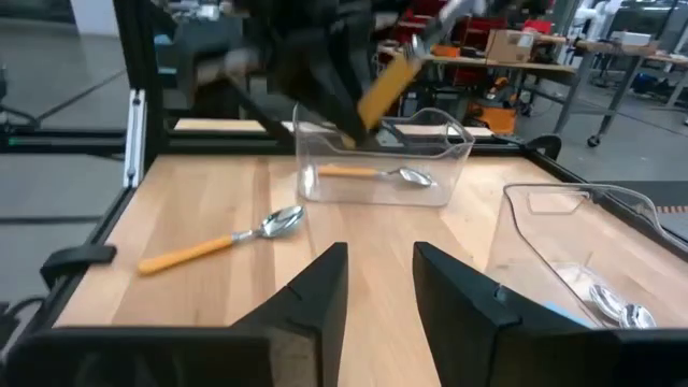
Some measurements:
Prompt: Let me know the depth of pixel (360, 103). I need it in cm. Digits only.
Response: 22.8

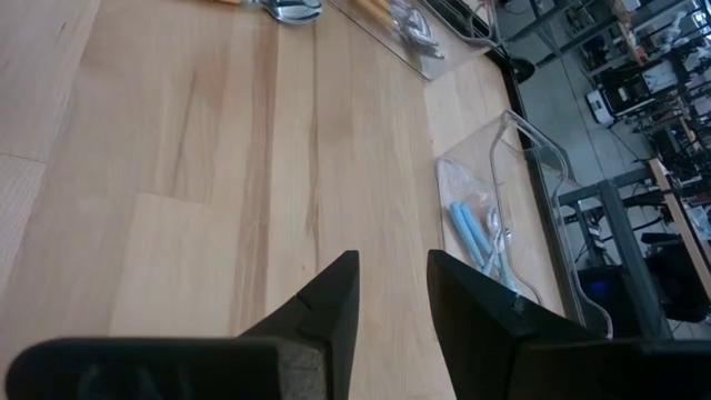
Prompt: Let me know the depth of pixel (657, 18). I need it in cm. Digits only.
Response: 412.2

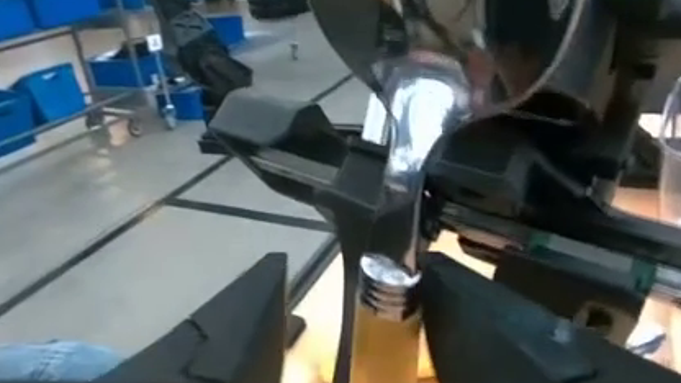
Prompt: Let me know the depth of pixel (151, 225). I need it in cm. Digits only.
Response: 220.6

